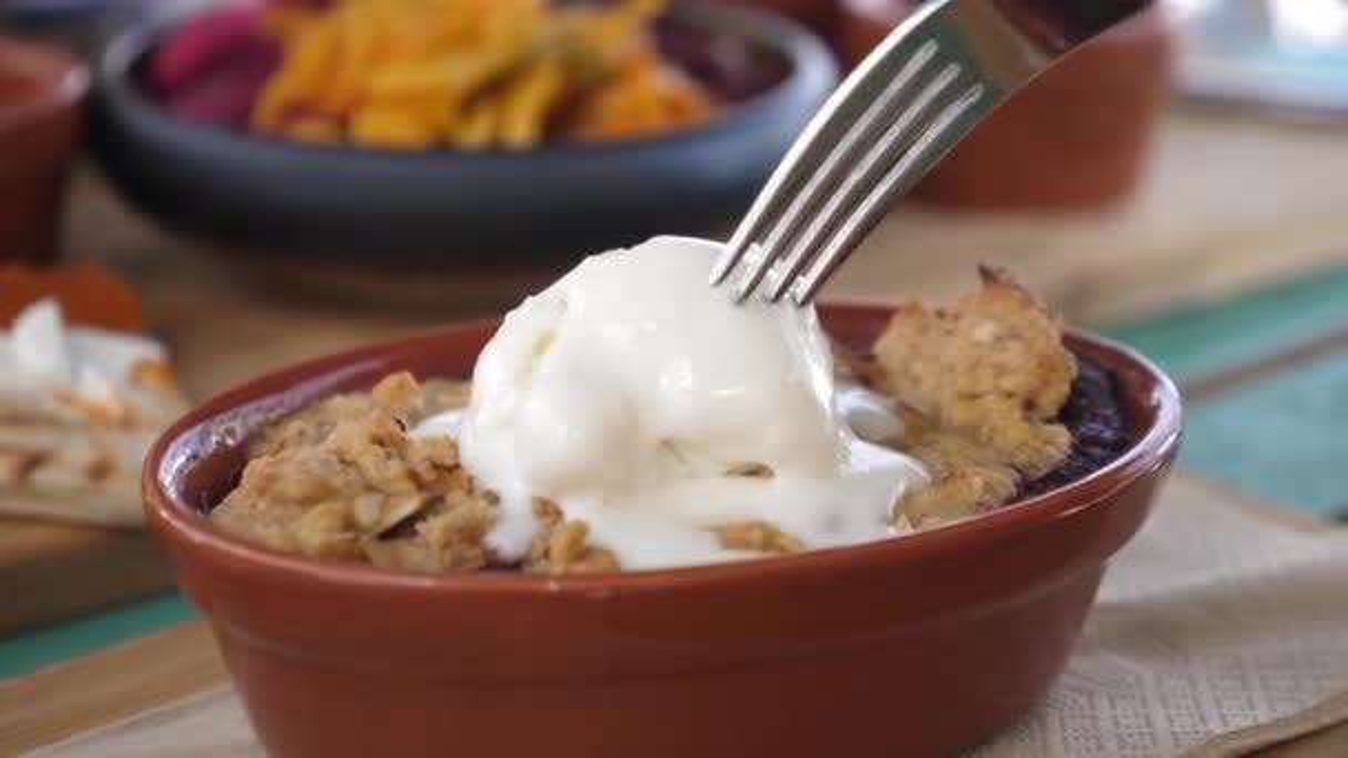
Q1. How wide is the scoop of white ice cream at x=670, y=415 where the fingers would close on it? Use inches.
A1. The scoop of white ice cream at x=670, y=415: about 2.4 in.

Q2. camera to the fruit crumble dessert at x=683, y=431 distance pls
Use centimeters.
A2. Close to 43.8 cm.

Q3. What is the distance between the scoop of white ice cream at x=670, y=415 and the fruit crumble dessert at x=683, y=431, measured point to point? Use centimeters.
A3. Roughly 0.3 cm.

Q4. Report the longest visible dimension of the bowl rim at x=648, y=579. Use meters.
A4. Looks like 0.136 m.

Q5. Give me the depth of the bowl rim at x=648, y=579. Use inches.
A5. Depth: 16.2 in.

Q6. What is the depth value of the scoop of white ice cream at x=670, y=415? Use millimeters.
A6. About 438 mm.

